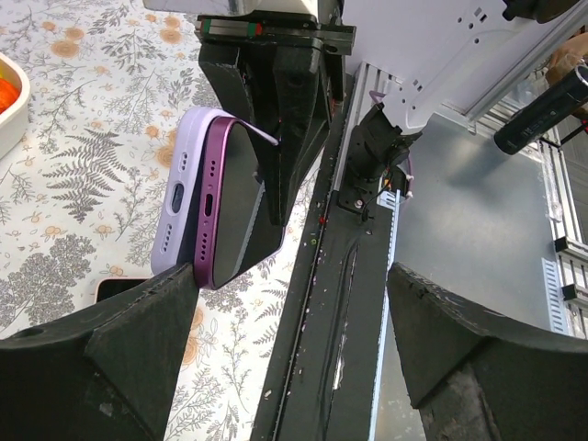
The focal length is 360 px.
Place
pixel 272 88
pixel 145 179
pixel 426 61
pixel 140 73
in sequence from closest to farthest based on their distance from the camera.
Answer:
pixel 272 88
pixel 426 61
pixel 145 179
pixel 140 73

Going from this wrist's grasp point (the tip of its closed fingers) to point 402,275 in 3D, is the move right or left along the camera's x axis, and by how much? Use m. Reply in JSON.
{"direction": "right", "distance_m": 0.040}

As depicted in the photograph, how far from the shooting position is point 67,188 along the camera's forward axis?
0.489 meters

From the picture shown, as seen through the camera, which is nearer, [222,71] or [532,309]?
[222,71]

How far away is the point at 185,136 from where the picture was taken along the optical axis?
13.6cm

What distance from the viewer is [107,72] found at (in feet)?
1.950

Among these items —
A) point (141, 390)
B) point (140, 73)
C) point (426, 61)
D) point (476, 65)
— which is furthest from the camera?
point (140, 73)

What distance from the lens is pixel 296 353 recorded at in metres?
0.491

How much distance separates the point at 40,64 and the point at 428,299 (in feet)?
2.276

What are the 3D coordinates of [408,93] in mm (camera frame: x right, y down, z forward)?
(159, -183, 500)

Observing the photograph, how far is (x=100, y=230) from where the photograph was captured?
0.479 meters

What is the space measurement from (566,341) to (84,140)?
1.987 ft

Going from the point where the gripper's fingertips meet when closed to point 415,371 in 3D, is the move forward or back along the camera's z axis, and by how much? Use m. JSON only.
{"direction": "back", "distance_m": 0.036}

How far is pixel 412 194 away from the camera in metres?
0.690

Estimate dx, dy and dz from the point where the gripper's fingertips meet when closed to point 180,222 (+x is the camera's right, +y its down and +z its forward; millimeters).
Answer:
(-42, -20, -11)

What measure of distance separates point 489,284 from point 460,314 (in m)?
0.647

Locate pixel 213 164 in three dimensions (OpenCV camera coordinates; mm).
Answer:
(-31, -22, 136)

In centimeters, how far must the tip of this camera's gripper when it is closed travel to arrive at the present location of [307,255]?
41.9

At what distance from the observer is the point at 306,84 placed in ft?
0.567

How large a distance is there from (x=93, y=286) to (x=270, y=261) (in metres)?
0.236

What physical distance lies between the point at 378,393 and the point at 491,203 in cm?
48.1

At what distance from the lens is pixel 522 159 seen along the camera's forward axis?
86.0 cm

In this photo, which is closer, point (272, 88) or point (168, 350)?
point (168, 350)

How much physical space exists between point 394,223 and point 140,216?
42.1 cm

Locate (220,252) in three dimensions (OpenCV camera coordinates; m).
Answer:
(-0.031, 0.012, 0.148)

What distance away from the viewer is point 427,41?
2.491 feet

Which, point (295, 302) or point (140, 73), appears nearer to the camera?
point (295, 302)
